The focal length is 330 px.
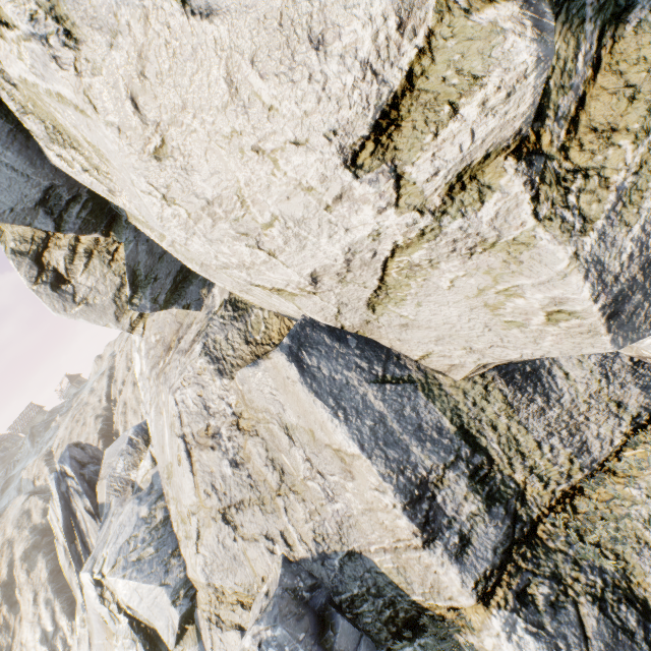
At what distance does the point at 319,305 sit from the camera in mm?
5785

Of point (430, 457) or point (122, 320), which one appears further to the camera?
point (122, 320)

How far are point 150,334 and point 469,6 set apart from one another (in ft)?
39.3

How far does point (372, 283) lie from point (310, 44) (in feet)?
9.14

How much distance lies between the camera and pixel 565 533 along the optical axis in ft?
16.6

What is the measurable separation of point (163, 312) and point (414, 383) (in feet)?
28.1

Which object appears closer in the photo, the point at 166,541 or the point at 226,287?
the point at 226,287

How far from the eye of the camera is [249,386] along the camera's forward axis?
7.33 meters

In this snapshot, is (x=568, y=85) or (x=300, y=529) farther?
(x=300, y=529)

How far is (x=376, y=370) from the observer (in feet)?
19.4

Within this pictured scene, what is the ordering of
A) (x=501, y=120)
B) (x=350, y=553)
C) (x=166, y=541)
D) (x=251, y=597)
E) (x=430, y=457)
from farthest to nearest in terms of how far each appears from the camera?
(x=166, y=541) → (x=251, y=597) → (x=350, y=553) → (x=430, y=457) → (x=501, y=120)

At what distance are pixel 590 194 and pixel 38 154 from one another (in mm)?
9638

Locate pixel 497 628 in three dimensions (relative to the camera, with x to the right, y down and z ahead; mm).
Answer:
(2642, 4638, 4988)

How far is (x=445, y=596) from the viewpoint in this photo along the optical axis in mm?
5309

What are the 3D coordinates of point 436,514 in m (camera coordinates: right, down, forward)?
(1.83, 3.10, 5.35)

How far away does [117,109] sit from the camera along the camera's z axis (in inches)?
161

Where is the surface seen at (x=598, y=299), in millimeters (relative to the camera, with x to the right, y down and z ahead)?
(2586, -246, 3082)

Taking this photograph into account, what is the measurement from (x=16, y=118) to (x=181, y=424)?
7.67 m

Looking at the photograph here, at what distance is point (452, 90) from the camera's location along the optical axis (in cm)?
238

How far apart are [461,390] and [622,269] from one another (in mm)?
3143

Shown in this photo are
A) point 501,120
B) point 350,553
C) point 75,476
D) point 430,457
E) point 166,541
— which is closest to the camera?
point 501,120

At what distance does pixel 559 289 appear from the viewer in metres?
3.18

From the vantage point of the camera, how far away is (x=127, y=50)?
3424 millimetres
